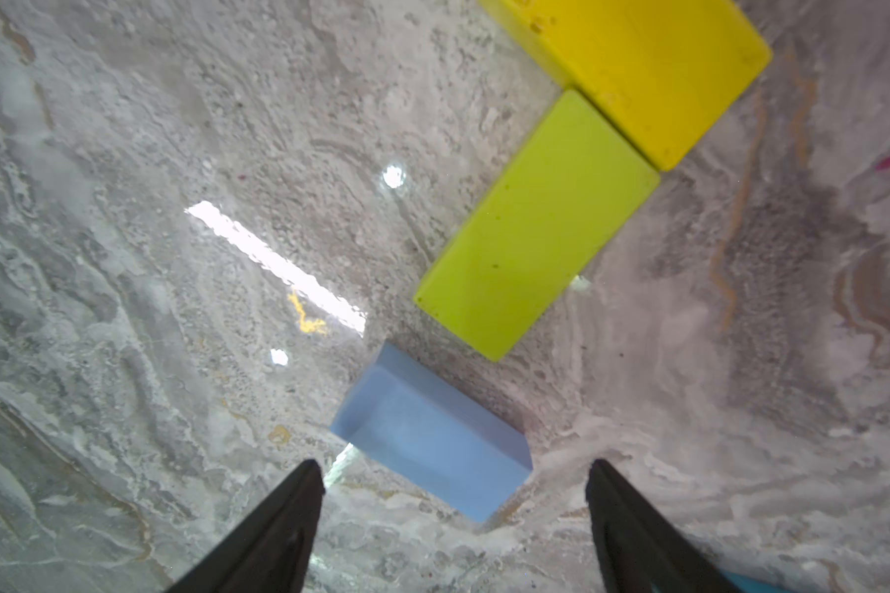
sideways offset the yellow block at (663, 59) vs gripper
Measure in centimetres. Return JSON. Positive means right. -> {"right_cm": 4.4}
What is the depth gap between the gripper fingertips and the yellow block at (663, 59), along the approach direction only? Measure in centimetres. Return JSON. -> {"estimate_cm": 2.2}
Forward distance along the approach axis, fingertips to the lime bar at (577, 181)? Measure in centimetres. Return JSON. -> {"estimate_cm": 1.8}
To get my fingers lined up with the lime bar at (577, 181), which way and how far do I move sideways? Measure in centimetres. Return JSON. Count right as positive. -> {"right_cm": 2.9}
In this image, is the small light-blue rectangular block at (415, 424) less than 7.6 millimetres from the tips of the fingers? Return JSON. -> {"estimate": false}
